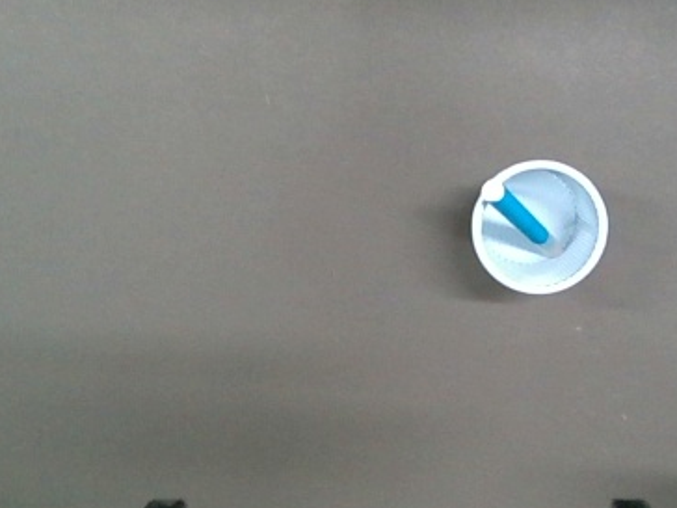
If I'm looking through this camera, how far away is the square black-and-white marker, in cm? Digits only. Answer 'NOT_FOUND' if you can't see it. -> NOT_FOUND
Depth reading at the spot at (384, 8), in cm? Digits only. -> 56.1
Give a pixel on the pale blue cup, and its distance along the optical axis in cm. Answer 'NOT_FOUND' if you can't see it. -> (581, 246), 51.6 cm
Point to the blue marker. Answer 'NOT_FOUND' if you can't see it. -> (523, 214)
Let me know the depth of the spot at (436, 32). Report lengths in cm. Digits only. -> 55.8
